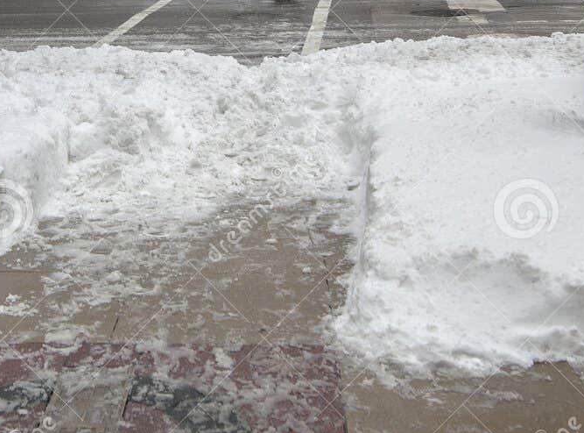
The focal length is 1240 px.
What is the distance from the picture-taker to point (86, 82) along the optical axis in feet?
30.3

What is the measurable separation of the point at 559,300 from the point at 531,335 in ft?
0.72

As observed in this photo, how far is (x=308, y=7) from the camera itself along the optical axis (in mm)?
16836

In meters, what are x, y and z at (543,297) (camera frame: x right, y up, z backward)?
(0.99, -0.31, -5.14)

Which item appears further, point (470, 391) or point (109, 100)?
point (109, 100)

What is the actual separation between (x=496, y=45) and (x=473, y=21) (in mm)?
3300

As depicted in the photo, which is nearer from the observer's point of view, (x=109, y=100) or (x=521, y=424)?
(x=521, y=424)

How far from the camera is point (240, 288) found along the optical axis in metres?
5.74

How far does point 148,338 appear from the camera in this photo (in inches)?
201

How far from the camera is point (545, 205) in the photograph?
5779 mm

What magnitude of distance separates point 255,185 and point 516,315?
8.81ft

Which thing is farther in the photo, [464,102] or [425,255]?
[464,102]

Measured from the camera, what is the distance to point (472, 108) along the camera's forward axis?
782cm

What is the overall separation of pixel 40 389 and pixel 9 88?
473 cm

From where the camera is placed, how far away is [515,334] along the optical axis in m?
5.02

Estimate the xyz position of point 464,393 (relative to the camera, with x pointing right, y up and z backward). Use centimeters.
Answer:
(61, -63, -466)

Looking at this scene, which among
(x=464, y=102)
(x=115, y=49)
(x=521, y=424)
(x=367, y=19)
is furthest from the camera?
(x=367, y=19)

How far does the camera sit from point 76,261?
6.10m

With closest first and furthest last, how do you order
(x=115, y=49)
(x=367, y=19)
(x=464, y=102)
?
(x=464, y=102) < (x=115, y=49) < (x=367, y=19)

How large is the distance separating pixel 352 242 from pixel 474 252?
3.92ft

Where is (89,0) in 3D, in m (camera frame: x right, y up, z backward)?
(-3.04, 3.25, -18.35)

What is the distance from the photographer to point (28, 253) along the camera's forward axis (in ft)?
20.4

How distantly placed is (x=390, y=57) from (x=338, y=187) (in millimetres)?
3785
